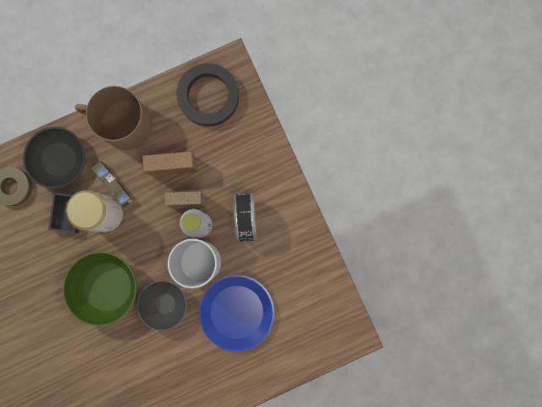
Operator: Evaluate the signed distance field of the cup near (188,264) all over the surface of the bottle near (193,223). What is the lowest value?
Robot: 5 millimetres.
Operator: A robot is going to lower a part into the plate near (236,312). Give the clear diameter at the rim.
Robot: 130 millimetres.
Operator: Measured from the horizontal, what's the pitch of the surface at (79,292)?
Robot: 60 deg.
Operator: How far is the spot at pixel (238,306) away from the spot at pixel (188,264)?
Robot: 119 millimetres.
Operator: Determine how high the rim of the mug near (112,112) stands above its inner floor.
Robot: 95 millimetres.
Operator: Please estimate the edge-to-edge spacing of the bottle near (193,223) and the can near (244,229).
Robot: 45 millimetres.
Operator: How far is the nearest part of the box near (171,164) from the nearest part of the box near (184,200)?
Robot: 42 millimetres.
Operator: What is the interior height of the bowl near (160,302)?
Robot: 33 millimetres.
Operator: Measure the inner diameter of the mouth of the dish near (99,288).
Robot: 123 millimetres.
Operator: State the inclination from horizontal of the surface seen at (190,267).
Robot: 0 deg.
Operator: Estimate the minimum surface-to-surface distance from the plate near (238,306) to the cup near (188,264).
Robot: 7 millimetres.
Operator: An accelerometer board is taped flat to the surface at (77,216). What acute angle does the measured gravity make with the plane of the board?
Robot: 90 deg.
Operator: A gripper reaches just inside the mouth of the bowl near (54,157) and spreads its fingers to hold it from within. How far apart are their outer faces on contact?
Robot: 106 millimetres.
